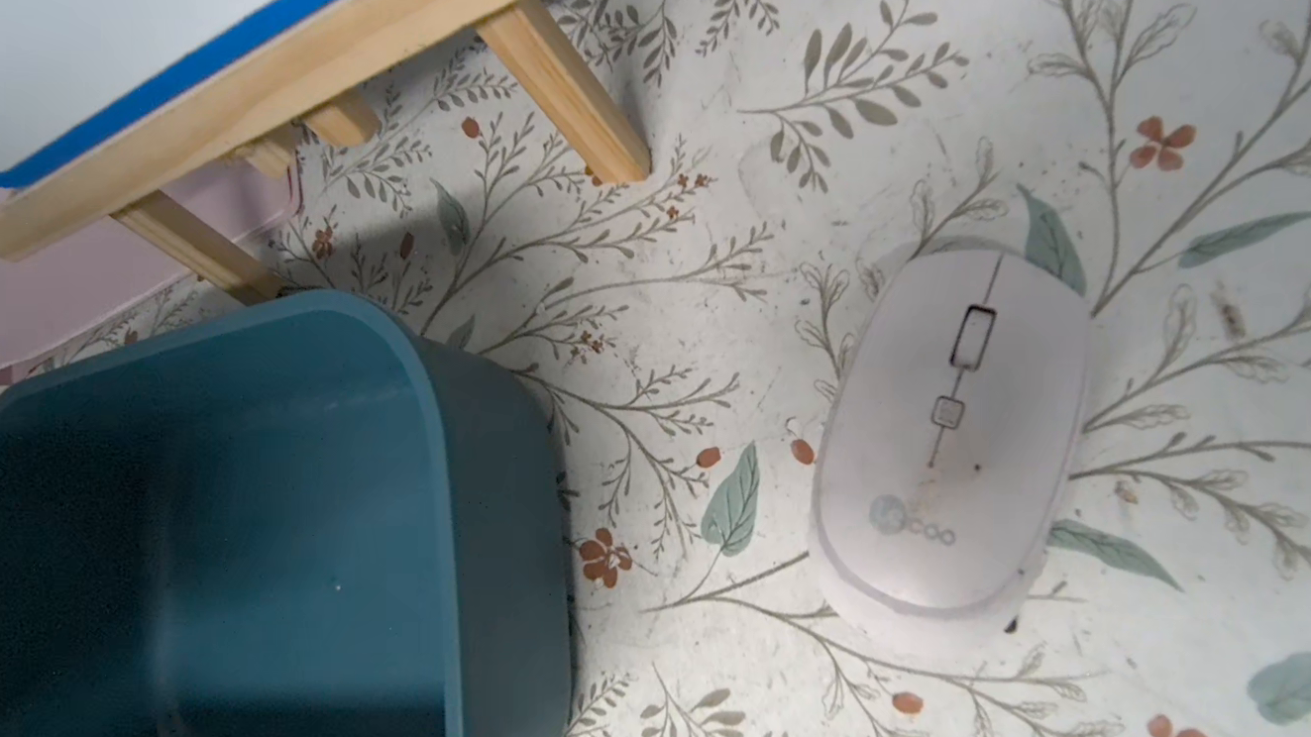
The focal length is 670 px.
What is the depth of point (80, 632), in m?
0.270
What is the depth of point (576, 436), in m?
0.233
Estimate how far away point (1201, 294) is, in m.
0.167
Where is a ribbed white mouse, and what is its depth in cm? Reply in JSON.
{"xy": [955, 420], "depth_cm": 15.9}
